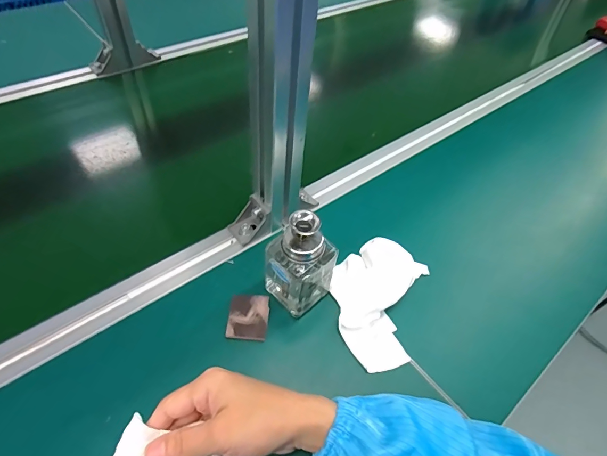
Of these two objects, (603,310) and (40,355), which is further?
(603,310)

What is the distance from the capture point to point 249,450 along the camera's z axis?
10.47 inches

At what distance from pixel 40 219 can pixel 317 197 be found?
36.1cm

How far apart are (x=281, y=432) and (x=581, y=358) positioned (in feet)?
3.959

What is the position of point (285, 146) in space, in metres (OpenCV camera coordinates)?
(-0.018, -0.080, 0.373)

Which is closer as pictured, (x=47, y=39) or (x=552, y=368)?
(x=47, y=39)

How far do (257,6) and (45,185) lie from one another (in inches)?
15.46

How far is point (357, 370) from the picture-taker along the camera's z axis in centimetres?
36.6

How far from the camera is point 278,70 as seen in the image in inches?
12.18

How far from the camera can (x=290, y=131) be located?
0.364 metres

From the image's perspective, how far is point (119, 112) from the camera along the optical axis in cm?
68.3

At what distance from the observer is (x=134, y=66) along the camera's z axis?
2.172ft

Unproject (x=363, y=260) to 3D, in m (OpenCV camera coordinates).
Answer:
(0.065, 0.035, 0.414)

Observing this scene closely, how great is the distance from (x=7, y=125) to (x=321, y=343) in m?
0.536

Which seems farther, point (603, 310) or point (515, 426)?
point (603, 310)

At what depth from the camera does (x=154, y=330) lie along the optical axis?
0.375m

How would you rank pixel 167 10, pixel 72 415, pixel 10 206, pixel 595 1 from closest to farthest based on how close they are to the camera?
pixel 72 415, pixel 10 206, pixel 167 10, pixel 595 1

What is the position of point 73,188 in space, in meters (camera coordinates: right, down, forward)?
(-0.331, -0.057, 0.551)

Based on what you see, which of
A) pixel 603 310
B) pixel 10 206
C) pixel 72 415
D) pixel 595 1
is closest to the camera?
pixel 72 415

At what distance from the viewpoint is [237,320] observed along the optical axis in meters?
0.383

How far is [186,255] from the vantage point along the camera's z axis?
434 millimetres

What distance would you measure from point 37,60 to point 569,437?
1791 millimetres

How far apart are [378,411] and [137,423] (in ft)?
0.595
